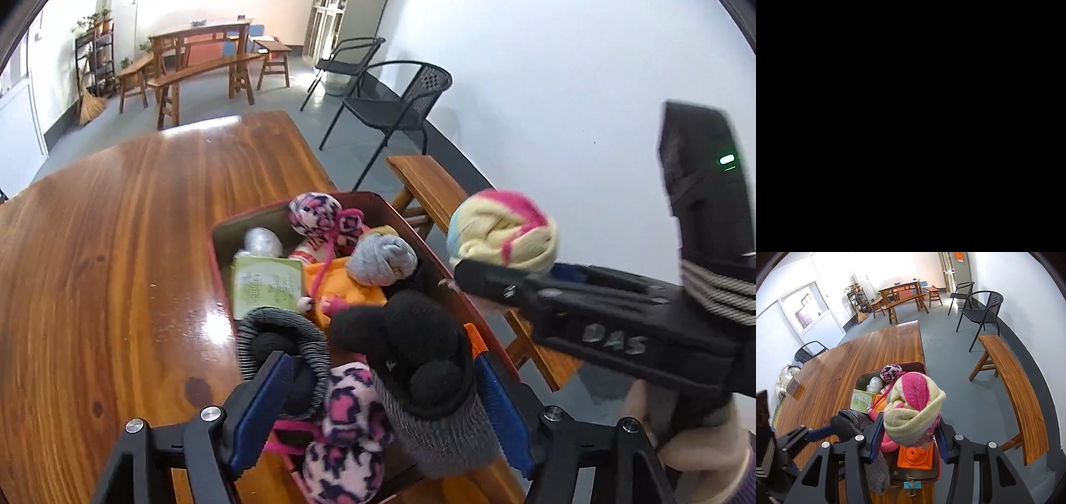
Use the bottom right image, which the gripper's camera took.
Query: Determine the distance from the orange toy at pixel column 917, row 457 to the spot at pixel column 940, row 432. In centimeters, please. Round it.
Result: about 10 centimeters
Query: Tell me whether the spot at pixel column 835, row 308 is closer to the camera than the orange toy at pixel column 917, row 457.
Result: no
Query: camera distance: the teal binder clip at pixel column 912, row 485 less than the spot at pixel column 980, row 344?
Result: yes
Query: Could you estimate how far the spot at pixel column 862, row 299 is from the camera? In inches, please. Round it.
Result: about 118 inches
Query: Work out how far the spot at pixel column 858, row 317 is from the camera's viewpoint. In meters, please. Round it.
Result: about 2.94 meters
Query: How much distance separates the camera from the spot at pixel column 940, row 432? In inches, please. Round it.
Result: about 3 inches
